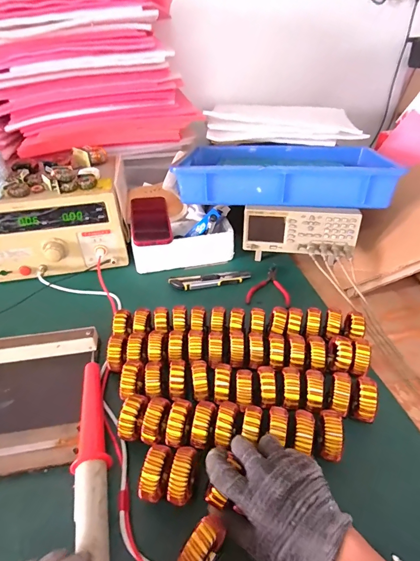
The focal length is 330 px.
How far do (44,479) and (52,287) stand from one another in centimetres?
35.0

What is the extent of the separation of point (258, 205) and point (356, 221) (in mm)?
179

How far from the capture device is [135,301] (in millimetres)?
613

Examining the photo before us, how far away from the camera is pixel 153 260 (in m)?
0.690

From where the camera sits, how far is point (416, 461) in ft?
1.244

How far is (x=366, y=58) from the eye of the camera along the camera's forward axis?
3.524 feet

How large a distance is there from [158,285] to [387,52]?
1.059 meters

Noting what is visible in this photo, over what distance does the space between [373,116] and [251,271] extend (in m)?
0.892

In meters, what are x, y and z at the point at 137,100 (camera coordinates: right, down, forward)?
(-0.173, -0.429, 0.796)

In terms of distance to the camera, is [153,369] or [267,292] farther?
[267,292]

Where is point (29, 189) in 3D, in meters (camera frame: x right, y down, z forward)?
(-0.336, -0.169, 0.624)

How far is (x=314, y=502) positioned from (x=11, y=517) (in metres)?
0.308

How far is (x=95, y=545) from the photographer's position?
30.2cm

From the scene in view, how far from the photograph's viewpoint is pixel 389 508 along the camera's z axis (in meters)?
0.343

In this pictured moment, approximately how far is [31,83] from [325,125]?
0.683 m

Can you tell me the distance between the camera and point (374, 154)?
2.611ft

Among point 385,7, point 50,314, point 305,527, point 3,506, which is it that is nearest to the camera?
point 305,527

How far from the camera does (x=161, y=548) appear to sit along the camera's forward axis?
333 millimetres

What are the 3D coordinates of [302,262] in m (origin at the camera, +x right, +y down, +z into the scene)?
(0.195, -0.037, 0.705)

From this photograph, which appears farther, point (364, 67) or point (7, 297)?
point (364, 67)

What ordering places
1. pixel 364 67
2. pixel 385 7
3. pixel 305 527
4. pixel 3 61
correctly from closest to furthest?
pixel 305 527 → pixel 3 61 → pixel 385 7 → pixel 364 67

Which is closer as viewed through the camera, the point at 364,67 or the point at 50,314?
the point at 50,314

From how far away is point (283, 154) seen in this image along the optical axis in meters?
0.809
